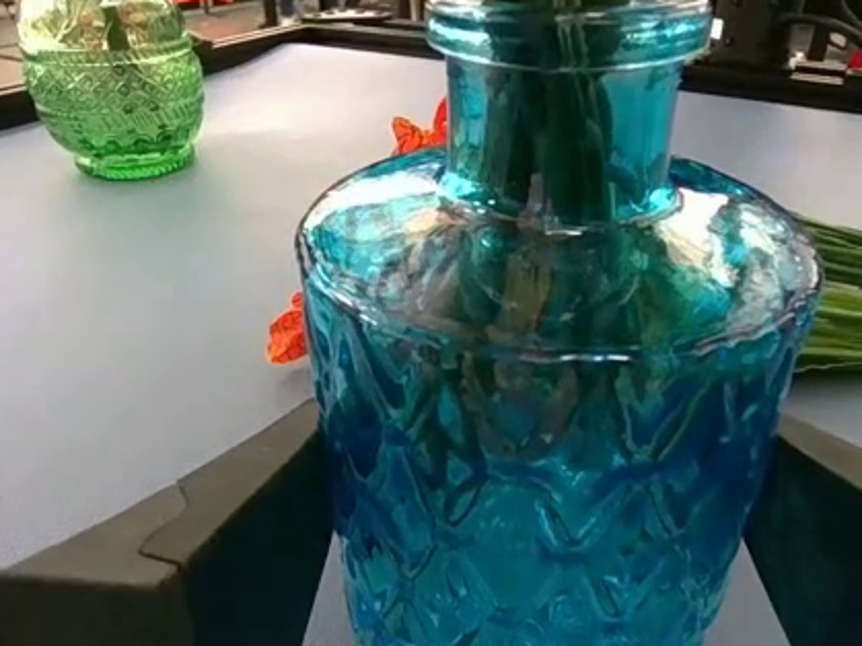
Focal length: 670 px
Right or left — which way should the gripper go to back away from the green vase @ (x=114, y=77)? Right.
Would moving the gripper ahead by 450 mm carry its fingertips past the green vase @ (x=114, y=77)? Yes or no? Yes.
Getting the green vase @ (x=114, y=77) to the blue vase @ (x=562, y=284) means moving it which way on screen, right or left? Right.
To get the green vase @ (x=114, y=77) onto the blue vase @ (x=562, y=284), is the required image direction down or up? Down.
